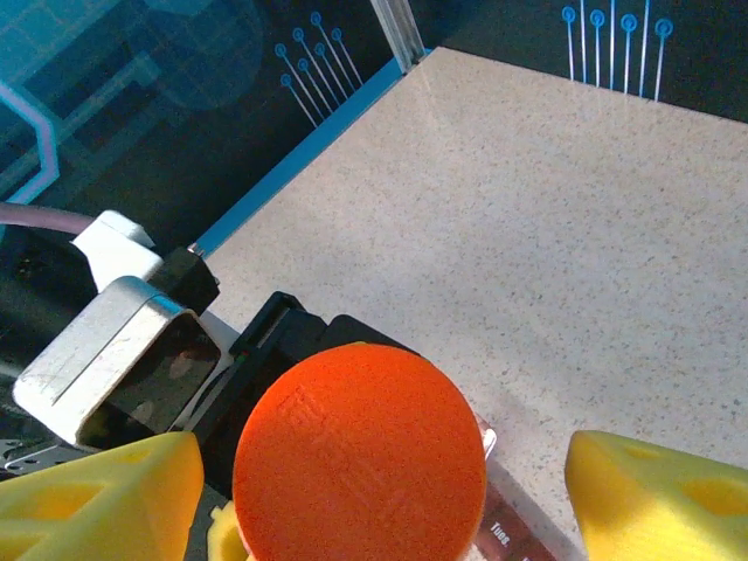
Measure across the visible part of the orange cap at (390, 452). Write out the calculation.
Physical size ~ 4.6 cm
Edges: (237, 452), (482, 452)
Apparent size = 482 - 237 = 245 px
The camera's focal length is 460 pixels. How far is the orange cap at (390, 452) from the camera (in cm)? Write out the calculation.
Distance = focal length * physical size / apparent size = 460 * 4.6 / 245 = 8.6 cm
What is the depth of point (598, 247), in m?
0.446
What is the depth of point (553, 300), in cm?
43.6
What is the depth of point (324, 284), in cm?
57.0
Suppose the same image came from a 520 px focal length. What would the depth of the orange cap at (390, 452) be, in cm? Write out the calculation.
Distance = focal length * physical size / apparent size = 520 * 4.6 / 245 = 9.8 cm
